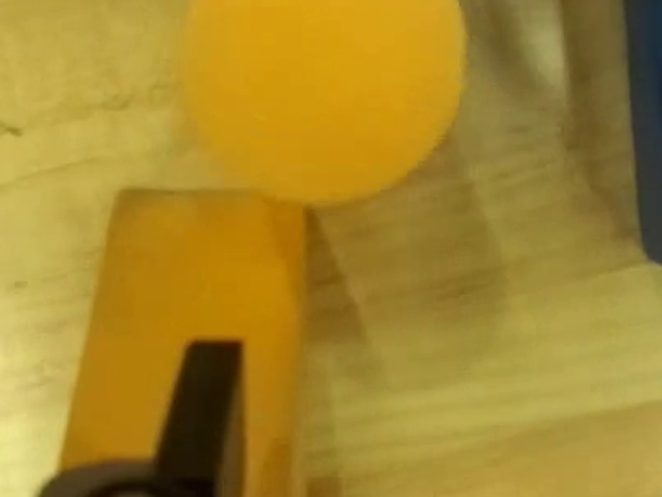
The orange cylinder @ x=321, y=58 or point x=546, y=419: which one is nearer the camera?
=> The orange cylinder @ x=321, y=58.
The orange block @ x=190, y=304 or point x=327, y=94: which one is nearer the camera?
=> Point x=327, y=94.
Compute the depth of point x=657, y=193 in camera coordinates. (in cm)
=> About 21.1 centimetres.
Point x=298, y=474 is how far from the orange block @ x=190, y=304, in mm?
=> About 35 millimetres.
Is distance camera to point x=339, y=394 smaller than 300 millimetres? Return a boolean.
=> True
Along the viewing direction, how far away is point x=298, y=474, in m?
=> About 0.199 metres.
